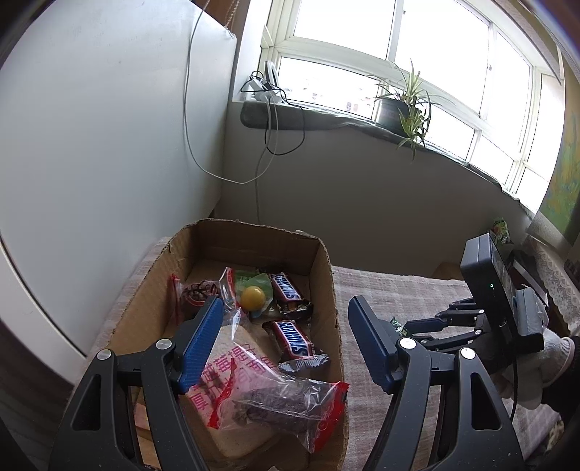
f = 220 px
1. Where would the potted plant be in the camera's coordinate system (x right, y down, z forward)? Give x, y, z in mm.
(324, -350, 467)
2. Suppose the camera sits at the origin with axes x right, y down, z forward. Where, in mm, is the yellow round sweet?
(-35, 60, 228)
